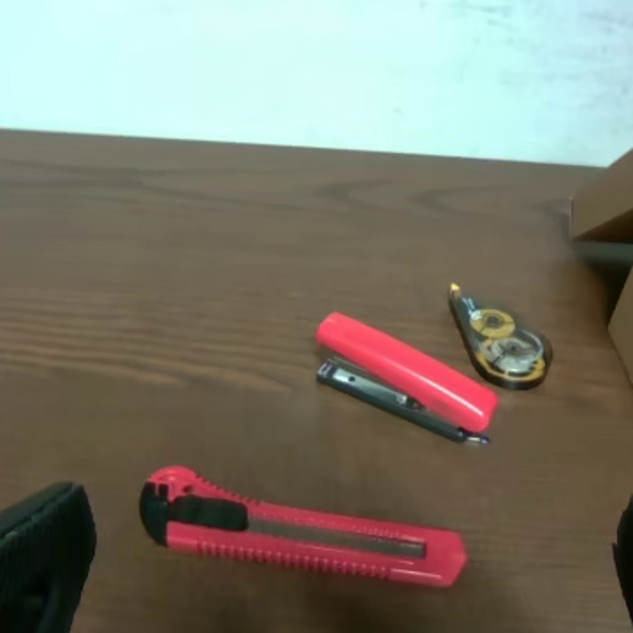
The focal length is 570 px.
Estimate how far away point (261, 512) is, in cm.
25.4
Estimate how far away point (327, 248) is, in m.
0.44
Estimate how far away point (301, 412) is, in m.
0.31
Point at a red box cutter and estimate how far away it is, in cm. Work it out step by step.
Position in the image: (201, 519)
Endpoints: (142, 499), (456, 575)
Size in the image = √((456 − 142)² + (575 − 499)²) = 323 px
True size ≈ 14.0 cm
Depth = focal length × true size / size in the image = 570 × 14.0 / 323 = 24.7 cm
